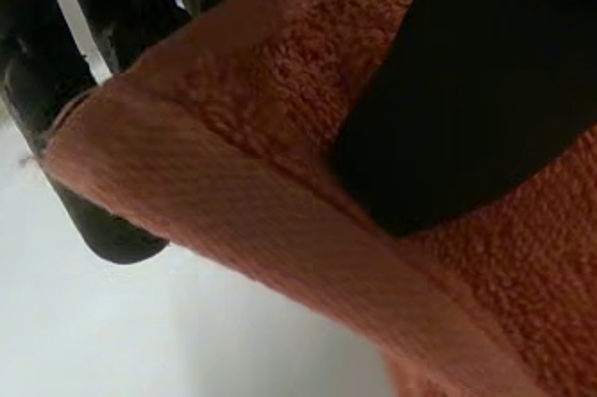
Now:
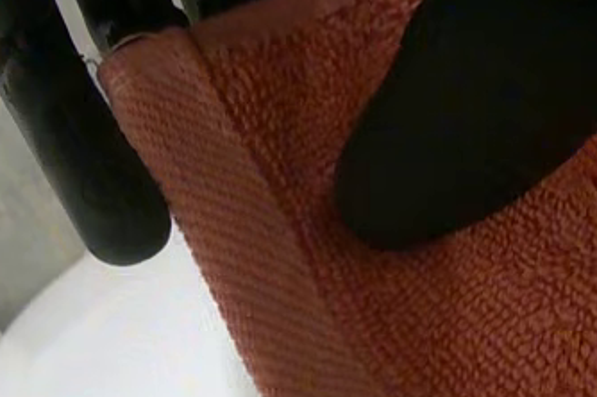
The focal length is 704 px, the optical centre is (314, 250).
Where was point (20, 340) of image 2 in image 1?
out of view
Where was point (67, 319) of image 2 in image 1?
[6, 170]
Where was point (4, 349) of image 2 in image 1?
out of view
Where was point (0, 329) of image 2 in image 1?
out of view
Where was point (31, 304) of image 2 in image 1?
out of view
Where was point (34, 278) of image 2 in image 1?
out of view
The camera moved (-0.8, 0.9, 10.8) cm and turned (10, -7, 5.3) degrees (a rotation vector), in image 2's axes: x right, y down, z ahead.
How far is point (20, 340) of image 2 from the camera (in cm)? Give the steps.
In image 1: out of view, so can't triangulate
Depth: about 50.6 cm
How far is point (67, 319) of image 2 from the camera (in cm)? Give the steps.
In image 1: (6, 170)
Lens distortion: small
With the camera's turn undone = (6, 170) rotated by (-10, 7, -5.3) degrees = (104, 318)
Shift in x = 104 - 67 = 37 px
Pixels from centre = 104 - 314 = -210 px
Depth = (focal length * move right - pixels from centre * move ahead) / shift = (704 * (-0.8) - (-210) * 10.8) / 37 = (-563.2 - (-2268)) / 37 = 1704.8 / 37 = 46.1 cm
